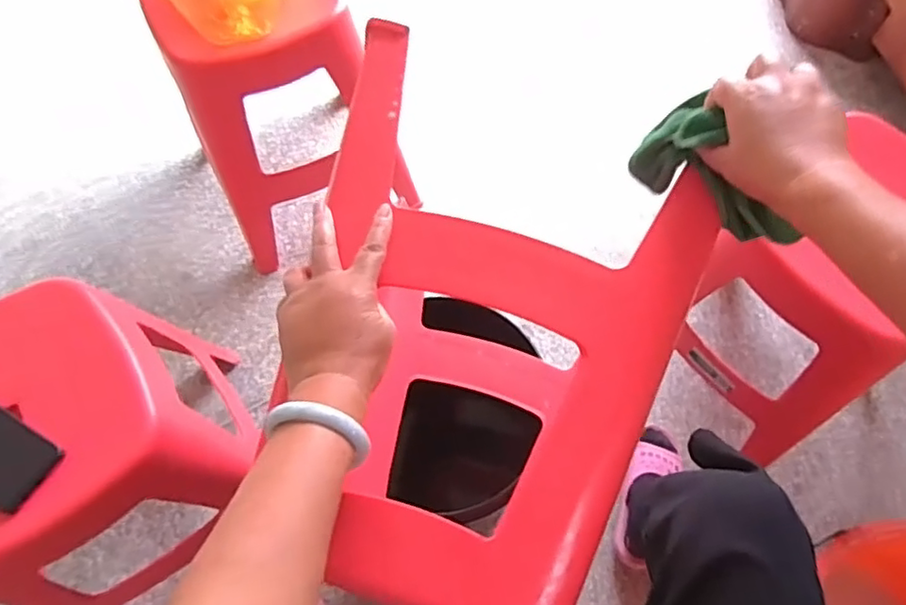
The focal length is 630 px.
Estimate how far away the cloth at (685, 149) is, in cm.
52.8
